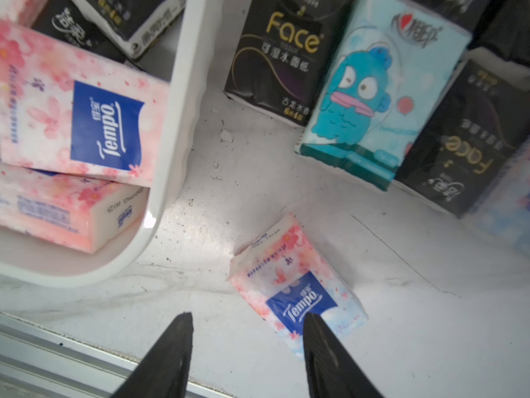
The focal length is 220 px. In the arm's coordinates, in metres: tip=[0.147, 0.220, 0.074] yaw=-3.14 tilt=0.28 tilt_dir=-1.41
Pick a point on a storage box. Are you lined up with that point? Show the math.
Storage box: pixel (185, 86)
Spot straight below the gripper: (253, 280)
Offset right in the picture ≈ -0.021 m
Offset up in the picture ≈ 0.088 m
Picture right, in the arm's axes = (cos(yaw), sin(yaw)) = (cos(-3.14), sin(-3.14)) = (-1.000, -0.002)
Picture up, in the arm's axes = (-sin(yaw), cos(yaw)) = (0.002, -1.000)
Move = offset right * picture right + offset up * picture up = -0.021 * (-1.000, -0.002) + 0.088 * (0.002, -1.000) = (0.021, -0.088) m
Goal = tip + move = (0.147, 0.220) + (0.021, -0.088) = (0.168, 0.132) m
Distance to move = sqrt(0.021^2 + (-0.088)^2) = 0.090 m
Lined up (within 0.02 m)? 0.090 >= 0.02, so no
